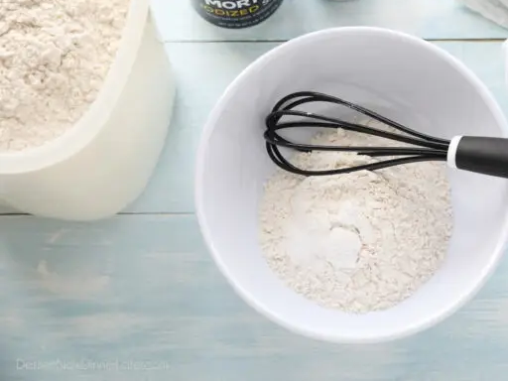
> will need to grip the bowl rim at column 307, row 329, how wide is it
Measure in inches. A rough figure will do. Answer in JSON.
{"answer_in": 9}
> The bowl rim at column 307, row 329 and the white mixing bowl at column 392, row 95: which is further from the camera? Answer in JSON.
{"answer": "white mixing bowl"}
